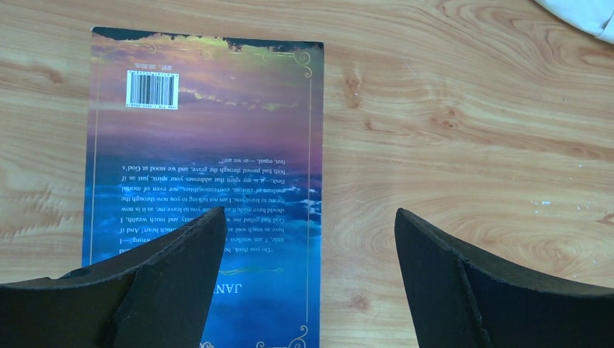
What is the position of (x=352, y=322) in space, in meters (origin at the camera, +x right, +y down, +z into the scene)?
(0.031, 0.114, 0.244)

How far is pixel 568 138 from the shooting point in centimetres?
29.4

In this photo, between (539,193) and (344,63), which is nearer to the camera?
(344,63)

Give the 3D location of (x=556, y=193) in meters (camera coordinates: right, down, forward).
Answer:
(0.227, 0.015, 0.289)

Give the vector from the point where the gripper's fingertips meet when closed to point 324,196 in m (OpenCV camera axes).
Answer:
(0.010, -0.003, 0.094)

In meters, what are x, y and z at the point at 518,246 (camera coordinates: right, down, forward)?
(0.185, 0.063, 0.278)

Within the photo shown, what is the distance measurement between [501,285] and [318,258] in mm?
148

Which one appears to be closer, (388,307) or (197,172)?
(197,172)

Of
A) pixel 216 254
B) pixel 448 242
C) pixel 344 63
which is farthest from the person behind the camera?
pixel 344 63

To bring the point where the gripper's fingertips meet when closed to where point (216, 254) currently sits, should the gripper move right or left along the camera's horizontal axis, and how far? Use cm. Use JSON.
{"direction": "left", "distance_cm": 3.9}

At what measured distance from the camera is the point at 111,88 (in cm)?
19.0

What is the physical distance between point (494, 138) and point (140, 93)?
0.282 m

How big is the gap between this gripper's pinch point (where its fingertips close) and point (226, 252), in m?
0.077

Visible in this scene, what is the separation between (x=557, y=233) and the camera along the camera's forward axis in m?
0.287

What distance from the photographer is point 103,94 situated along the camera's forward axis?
18.9 centimetres

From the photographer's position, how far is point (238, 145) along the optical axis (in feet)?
0.659

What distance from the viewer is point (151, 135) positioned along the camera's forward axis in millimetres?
192

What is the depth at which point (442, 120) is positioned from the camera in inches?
10.50

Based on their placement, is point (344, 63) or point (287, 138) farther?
point (344, 63)

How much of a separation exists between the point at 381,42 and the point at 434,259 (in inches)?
8.25

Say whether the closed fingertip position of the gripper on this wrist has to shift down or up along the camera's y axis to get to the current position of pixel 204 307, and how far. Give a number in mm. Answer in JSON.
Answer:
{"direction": "down", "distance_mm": 32}

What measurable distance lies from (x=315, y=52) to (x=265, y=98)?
4.5cm

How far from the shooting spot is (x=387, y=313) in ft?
0.821

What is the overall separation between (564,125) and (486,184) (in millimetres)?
104

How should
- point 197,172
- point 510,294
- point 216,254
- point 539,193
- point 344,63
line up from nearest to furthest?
1. point 510,294
2. point 216,254
3. point 197,172
4. point 344,63
5. point 539,193

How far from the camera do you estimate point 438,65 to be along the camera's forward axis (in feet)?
0.879
